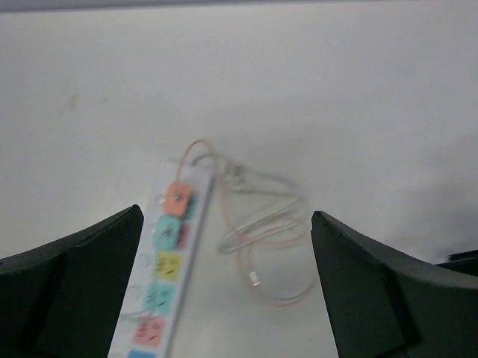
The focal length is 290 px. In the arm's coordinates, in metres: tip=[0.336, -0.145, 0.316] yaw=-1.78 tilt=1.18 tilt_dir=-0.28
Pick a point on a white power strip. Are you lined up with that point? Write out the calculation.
White power strip: pixel (160, 272)
Spot straight below the gripper: (198, 250)
Gap right in the image ≈ -0.052 m
Gap up in the image ≈ -0.031 m
Image right, in the arm's axes = (cos(yaw), sin(yaw)) = (cos(-1.78), sin(-1.78)) = (-0.208, -0.978)
Image up, in the arm's axes = (-sin(yaw), cos(yaw)) = (0.978, -0.208)
Move = gap right × image right + gap up × image up = -0.052 × (-0.208, -0.978) + (-0.031) × (0.978, -0.208) = (-0.020, 0.057) m
New position = tip + move = (0.336, -0.145) + (-0.020, 0.057) = (0.316, -0.088) m
Length of the move = √((-0.020)² + 0.057²) = 0.060 m
Lined up (within 0.02 m)? 0.060 ≥ 0.02, so no
